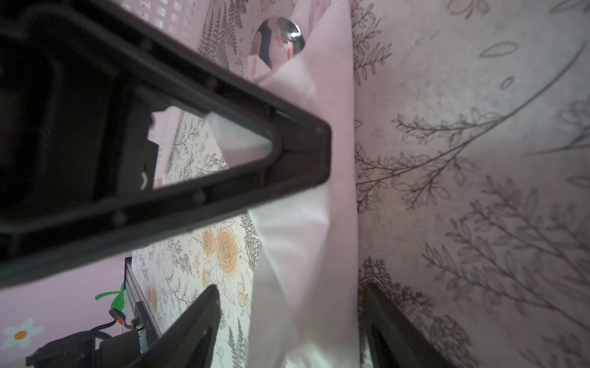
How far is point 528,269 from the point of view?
0.207 feet

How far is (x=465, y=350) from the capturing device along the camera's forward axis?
0.073m

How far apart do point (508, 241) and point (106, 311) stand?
833mm

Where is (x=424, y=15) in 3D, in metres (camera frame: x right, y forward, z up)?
(0.055, 0.085, 0.064)

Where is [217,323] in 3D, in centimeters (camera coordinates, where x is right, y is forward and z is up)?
(-3.3, 9.2, -6.0)

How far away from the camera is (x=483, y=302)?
0.070m

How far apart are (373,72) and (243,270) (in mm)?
162

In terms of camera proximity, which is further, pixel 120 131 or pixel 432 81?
pixel 432 81

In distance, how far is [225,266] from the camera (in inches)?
7.66

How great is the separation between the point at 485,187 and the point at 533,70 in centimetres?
3.6

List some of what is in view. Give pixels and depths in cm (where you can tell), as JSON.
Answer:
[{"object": "paper napkin", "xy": [303, 255]}, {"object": "utensils", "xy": [277, 40]}, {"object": "floral tabletop", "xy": [478, 159], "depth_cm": 7.2}]

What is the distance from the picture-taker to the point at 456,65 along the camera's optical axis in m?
0.077

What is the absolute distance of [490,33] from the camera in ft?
0.233

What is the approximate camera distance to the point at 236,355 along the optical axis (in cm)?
17.6

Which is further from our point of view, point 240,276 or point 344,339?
point 240,276

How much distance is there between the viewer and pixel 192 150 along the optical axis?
0.872 feet

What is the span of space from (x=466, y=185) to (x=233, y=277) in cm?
17.8
